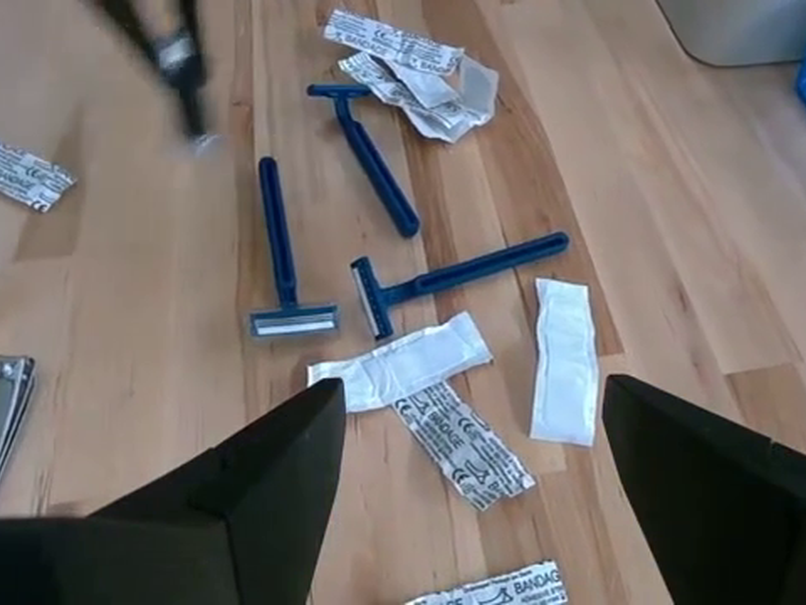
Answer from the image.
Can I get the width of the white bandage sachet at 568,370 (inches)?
roughly 1.1 inches
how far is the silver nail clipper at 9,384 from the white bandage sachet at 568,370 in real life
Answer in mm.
roughly 249 millimeters
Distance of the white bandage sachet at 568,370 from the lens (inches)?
roughly 9.9 inches
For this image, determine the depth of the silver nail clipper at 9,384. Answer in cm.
roughly 23.6 centimeters
